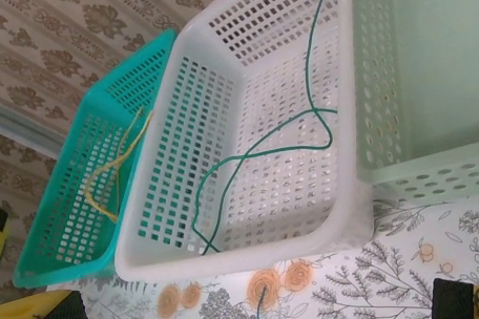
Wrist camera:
- jaw tip to the green basket @ (472,4) distance: 39.1 centimeters.
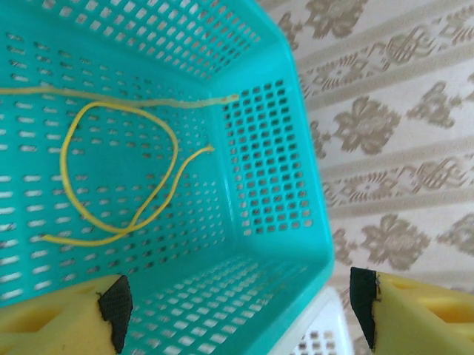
- jaw tip to the teal basket @ (234,259) distance: 21.2 centimeters.
